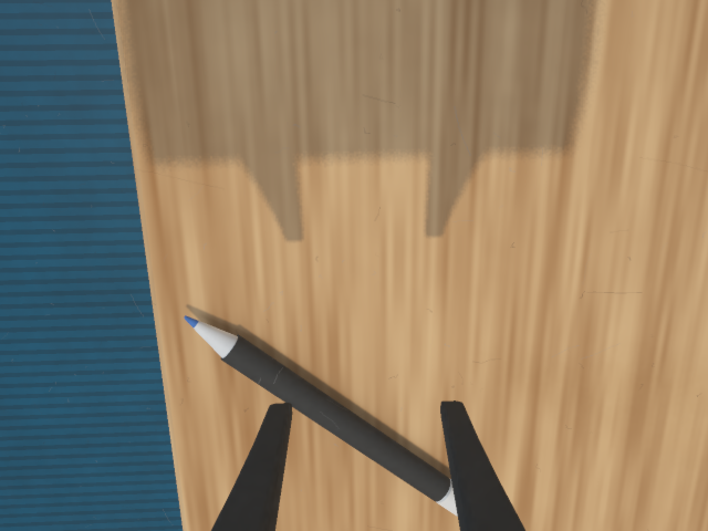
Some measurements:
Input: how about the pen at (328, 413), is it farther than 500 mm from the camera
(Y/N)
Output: N
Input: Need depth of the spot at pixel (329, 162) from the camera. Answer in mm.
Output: Approximately 211 mm
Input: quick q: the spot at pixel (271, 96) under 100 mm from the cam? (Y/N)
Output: N
